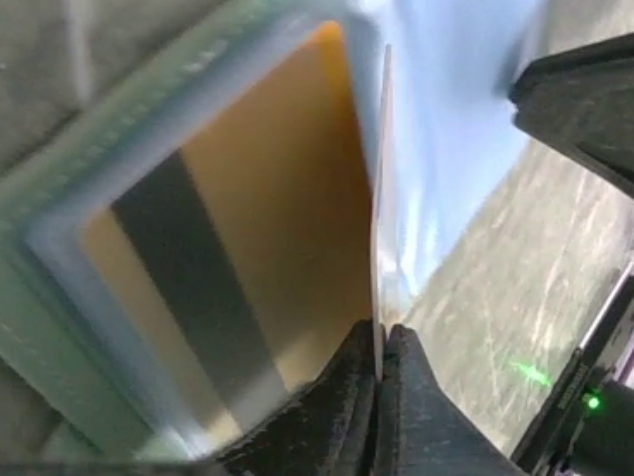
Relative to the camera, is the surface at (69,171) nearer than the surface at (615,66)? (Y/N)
Y.

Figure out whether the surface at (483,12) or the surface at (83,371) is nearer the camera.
The surface at (83,371).

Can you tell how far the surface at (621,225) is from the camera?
15.6 inches.

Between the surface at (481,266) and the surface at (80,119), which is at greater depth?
The surface at (481,266).

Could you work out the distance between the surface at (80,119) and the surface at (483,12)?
3.9 inches.

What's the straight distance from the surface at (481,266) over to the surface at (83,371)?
6.2 inches.

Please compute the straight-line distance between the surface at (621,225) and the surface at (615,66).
9.7 inches.

